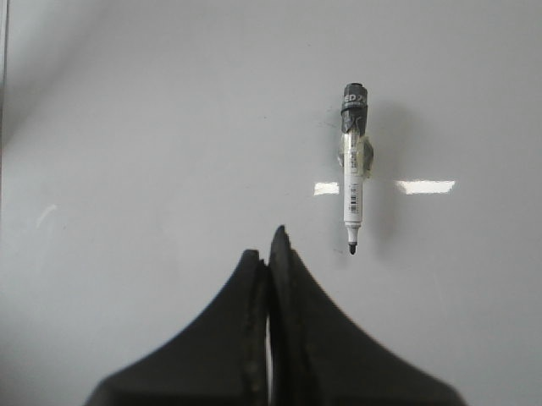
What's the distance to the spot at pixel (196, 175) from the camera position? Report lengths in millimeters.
361 mm
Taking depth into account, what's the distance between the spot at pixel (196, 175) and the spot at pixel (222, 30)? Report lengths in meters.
0.133 m
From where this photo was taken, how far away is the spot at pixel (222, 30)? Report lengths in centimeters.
37.5 cm
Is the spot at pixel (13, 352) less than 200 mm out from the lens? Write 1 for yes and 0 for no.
0
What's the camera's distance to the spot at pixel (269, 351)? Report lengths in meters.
0.097 m
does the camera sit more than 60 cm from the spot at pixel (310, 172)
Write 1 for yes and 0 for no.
0
